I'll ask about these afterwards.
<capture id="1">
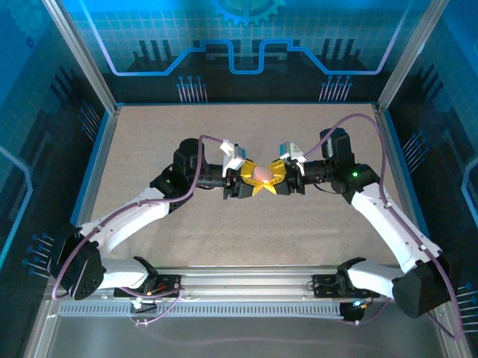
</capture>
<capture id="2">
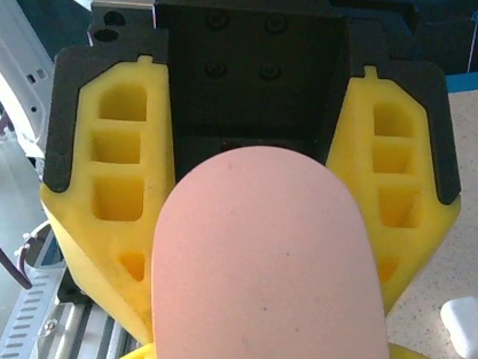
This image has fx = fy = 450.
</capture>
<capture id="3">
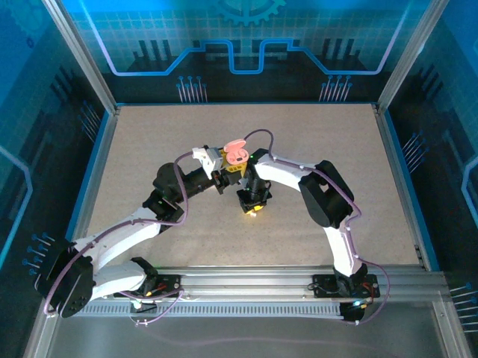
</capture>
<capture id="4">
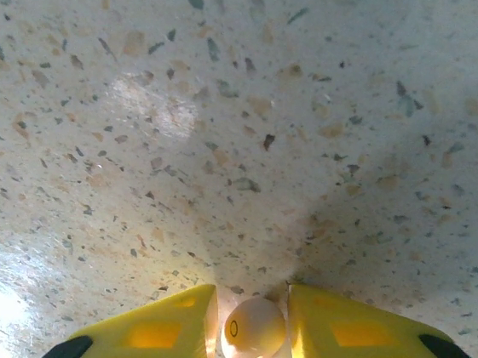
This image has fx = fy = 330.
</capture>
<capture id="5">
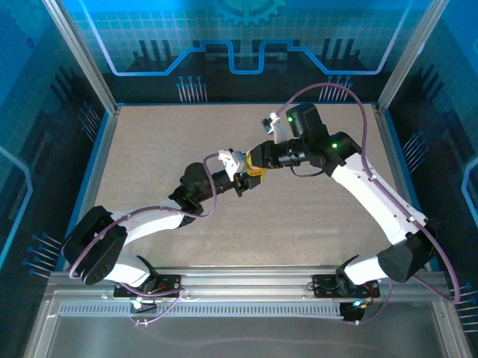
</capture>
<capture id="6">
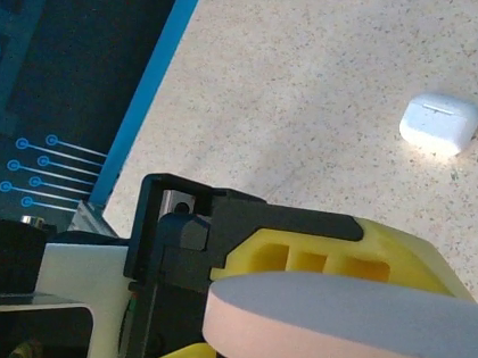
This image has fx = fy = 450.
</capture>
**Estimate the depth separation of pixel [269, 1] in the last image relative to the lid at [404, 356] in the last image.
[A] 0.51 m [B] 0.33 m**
[A]

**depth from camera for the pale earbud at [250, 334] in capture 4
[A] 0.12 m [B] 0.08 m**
[B]

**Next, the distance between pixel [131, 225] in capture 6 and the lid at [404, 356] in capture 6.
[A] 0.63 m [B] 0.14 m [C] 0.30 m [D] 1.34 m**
[A]

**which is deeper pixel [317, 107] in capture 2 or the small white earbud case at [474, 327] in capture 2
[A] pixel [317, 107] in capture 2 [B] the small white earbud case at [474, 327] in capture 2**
[B]

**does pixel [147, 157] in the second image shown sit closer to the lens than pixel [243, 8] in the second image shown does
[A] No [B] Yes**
[B]

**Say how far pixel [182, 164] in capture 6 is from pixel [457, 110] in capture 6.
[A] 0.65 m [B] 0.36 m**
[B]

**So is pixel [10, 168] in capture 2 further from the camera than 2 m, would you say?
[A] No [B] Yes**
[A]

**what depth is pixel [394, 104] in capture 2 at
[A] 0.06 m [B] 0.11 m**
[B]

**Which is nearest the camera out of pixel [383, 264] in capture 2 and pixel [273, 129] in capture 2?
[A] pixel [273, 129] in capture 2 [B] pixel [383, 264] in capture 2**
[B]

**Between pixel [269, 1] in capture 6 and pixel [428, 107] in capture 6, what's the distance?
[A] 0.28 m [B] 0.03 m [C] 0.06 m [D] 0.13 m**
[A]

